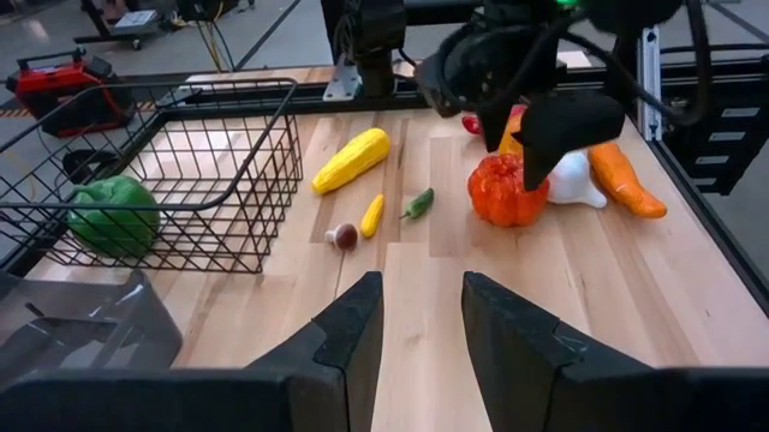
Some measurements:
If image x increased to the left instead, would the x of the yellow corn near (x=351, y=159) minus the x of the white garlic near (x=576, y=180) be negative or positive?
Positive.

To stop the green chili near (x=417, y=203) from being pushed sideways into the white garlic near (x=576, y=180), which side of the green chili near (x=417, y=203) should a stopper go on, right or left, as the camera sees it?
Right.

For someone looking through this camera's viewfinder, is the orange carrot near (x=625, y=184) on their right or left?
Right.

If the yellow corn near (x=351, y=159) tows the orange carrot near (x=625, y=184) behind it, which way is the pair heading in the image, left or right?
Left.

